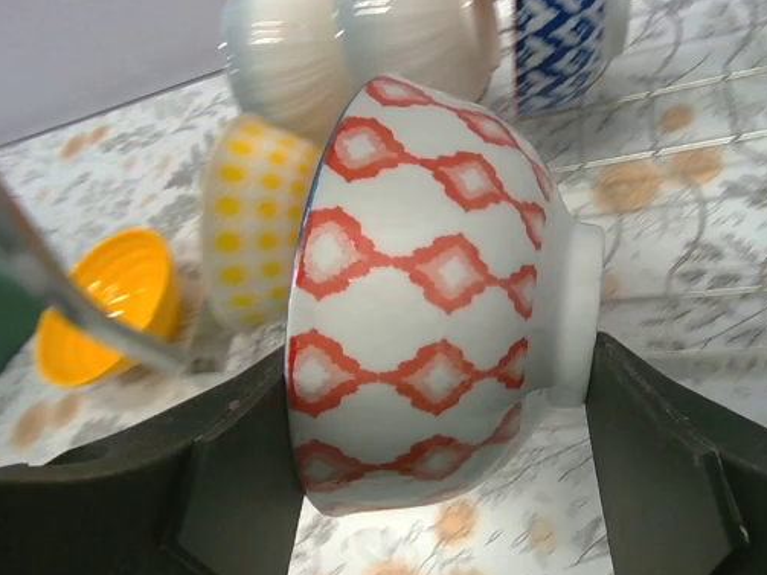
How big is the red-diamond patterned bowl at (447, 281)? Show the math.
Actual size: about 9.1 cm
Edges: (419, 504), (469, 105)
Apparent size = sqrt((469 - 419)^2 + (504 - 105)^2) = 402 px
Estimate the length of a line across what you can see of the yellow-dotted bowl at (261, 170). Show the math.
Actual size: about 10.3 cm
Edges: (227, 326), (270, 125)
Apparent size = sqrt((270 - 227)^2 + (326 - 125)^2) = 206 px
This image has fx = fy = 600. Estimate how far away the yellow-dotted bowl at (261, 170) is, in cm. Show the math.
Depth = focal length * actual size / apparent size = 600 * 10.3 / 206 = 30.0 cm
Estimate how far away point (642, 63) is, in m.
0.395
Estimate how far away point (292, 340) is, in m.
0.110
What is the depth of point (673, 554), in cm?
8.5
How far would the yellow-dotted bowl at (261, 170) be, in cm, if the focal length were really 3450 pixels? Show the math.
Depth = focal length * actual size / apparent size = 3450 * 10.3 / 206 = 172.5 cm
